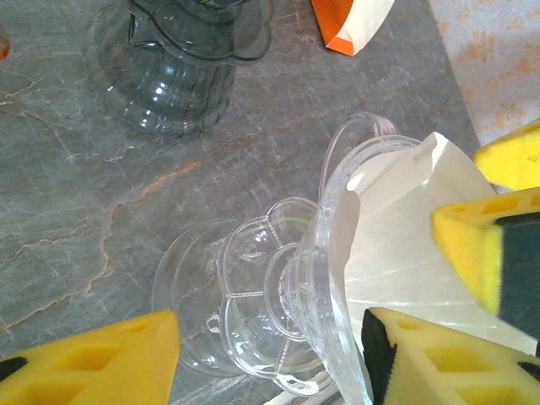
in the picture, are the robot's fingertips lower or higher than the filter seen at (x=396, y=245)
lower
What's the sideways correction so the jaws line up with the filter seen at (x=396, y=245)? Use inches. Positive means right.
2.2
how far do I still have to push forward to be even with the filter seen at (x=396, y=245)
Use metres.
0.057
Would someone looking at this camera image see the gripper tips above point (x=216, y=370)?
yes
